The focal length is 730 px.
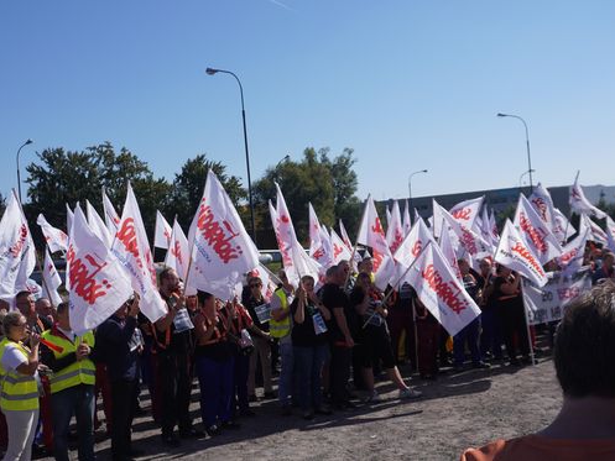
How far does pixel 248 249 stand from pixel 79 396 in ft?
9.06

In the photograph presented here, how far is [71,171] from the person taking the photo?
159 ft

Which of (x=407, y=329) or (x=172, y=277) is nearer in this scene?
(x=172, y=277)

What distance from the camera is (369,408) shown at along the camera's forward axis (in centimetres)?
1038

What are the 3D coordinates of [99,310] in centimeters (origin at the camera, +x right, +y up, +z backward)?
(-206, -80, -715)

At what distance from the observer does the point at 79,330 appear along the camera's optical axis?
6.96m

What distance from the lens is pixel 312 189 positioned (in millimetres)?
74160

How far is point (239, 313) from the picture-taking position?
411 inches

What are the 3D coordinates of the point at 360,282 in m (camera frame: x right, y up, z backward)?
(0.80, -0.79, -11.05)

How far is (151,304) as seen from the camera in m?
8.26

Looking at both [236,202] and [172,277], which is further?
[236,202]

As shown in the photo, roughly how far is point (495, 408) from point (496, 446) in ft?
27.0

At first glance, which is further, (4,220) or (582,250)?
(582,250)

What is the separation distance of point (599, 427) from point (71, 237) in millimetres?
7046

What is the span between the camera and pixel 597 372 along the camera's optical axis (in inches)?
67.5

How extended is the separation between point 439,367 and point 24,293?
297 inches

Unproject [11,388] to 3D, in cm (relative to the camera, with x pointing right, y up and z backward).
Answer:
(-278, -149, -677)

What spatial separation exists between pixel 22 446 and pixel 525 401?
6.49 meters

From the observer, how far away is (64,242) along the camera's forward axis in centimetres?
1662

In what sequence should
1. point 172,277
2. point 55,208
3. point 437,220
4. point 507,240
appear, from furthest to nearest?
point 55,208 > point 437,220 > point 507,240 > point 172,277

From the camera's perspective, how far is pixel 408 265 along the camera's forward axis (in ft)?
40.2

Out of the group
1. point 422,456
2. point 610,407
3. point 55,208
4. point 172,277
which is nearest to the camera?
point 610,407

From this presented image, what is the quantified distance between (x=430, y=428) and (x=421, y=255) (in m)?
3.49
